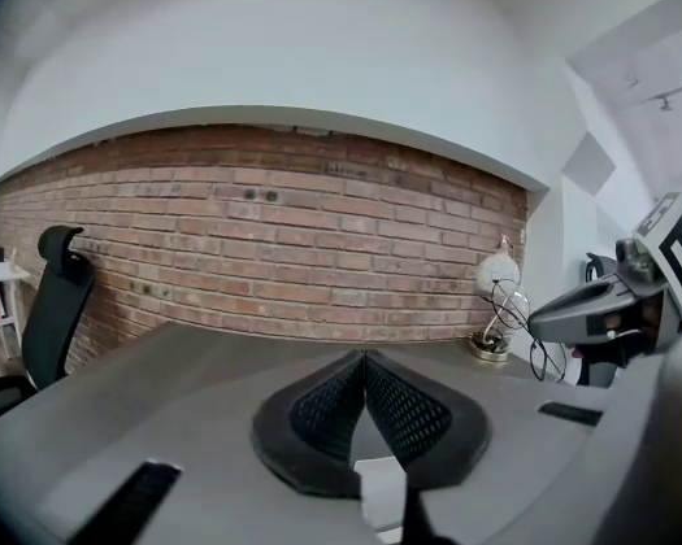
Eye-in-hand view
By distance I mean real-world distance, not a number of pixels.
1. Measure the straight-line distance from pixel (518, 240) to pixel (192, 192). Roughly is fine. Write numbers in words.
Fifty-one inches
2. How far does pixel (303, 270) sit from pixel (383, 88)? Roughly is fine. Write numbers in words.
Twenty-four inches
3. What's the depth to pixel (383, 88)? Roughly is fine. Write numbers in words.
Seventeen inches
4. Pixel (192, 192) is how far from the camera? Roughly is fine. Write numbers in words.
Twenty-two inches
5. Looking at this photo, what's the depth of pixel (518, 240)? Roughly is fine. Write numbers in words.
Twenty-six inches
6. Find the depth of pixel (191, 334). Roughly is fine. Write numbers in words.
Twenty-one inches
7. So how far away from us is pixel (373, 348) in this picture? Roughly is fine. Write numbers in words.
Twenty-four inches
